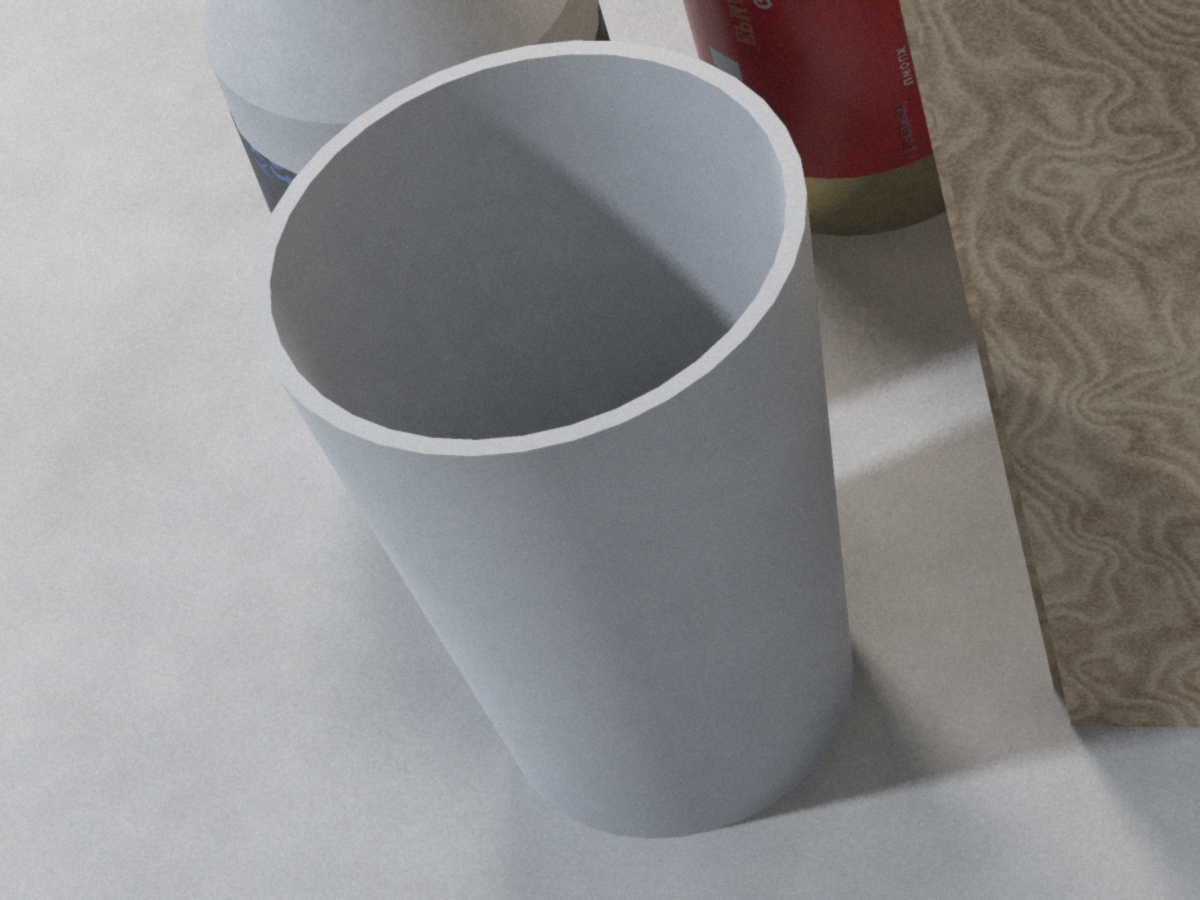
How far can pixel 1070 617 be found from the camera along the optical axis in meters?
0.615

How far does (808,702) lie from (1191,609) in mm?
64

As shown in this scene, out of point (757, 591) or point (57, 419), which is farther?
point (57, 419)

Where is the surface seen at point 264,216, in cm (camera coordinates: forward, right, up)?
(76.0, -6.5, 4.5)

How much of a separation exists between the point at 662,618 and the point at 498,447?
0.051 meters

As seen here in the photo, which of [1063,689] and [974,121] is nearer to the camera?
[974,121]

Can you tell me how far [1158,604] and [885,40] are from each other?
0.128 meters

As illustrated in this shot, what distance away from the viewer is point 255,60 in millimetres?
632

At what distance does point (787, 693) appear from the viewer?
2.040 ft

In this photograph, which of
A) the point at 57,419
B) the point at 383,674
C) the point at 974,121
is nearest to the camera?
the point at 974,121

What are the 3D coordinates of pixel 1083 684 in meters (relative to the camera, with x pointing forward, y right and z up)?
(0.628, 0.077, -0.037)

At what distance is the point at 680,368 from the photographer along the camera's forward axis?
64.3 centimetres

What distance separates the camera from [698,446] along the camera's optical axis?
0.563 meters

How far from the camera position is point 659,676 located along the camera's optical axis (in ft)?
1.972

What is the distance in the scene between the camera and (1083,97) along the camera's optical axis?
0.529 metres

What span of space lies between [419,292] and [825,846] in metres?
0.110

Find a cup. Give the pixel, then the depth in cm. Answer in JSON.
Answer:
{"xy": [559, 305], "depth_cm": 63.7}

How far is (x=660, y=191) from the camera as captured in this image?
617mm
